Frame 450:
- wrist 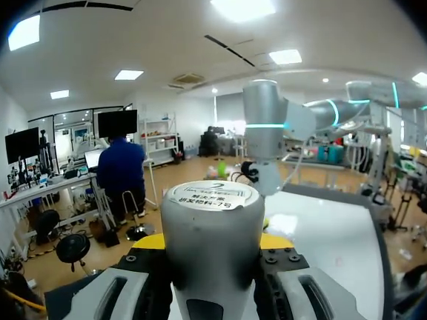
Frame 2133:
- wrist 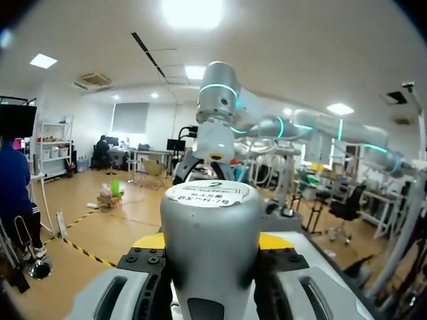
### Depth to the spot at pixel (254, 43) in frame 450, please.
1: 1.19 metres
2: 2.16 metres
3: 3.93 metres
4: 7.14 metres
2

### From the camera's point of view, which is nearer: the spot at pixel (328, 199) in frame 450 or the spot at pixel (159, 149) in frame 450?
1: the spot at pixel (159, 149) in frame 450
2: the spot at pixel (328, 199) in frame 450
2

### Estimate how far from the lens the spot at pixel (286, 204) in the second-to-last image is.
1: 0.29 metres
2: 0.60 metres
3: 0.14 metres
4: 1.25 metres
2

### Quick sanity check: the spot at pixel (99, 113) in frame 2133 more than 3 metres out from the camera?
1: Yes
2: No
1

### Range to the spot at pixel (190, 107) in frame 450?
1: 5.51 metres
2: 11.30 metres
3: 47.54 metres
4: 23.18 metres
1

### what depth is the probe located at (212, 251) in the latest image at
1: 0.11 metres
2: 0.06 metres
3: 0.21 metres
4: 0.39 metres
2

